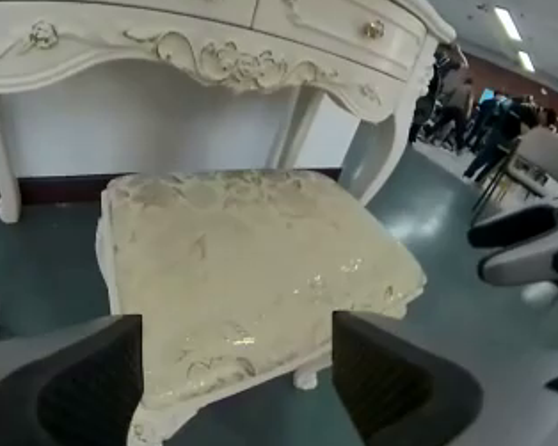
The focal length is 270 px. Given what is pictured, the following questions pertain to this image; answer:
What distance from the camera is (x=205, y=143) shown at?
86.3 cm

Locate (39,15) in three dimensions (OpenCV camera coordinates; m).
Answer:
(-0.222, -0.191, 0.143)

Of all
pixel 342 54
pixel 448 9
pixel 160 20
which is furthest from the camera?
pixel 448 9

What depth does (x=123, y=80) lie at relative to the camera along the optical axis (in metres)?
0.573

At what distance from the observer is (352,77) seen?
417mm

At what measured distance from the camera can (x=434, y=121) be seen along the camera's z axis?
15.210 ft

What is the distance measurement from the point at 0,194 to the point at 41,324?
382mm

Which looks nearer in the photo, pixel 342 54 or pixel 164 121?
pixel 342 54

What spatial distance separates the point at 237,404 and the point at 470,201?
248.4cm

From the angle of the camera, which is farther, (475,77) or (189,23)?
(475,77)

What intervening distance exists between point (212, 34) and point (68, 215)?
0.748 meters

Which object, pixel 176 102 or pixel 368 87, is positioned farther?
pixel 176 102

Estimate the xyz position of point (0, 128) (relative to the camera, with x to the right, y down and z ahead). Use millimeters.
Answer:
(-648, -199, 399)

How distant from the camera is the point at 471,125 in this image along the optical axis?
4.587 meters

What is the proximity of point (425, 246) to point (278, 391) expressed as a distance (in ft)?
3.670

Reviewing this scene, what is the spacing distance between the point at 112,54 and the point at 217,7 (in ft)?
0.455

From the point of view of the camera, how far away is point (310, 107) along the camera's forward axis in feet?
2.782

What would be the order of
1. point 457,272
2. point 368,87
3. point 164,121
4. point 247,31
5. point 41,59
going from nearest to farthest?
point 41,59
point 247,31
point 368,87
point 164,121
point 457,272

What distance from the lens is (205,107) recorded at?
76.6 centimetres

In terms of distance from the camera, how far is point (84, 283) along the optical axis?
570 mm

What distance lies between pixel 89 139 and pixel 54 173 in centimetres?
16.7

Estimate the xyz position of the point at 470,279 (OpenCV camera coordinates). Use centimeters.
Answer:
(96.2, 30.8, 124.2)

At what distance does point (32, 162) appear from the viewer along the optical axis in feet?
1.881
